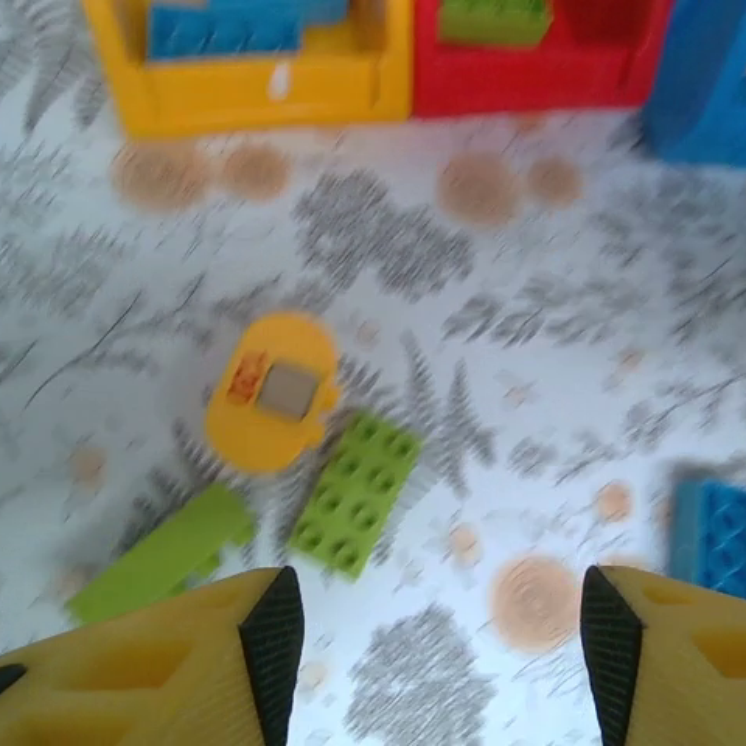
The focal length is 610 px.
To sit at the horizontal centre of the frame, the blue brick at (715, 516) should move left.
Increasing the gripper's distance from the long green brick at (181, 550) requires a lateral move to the right.
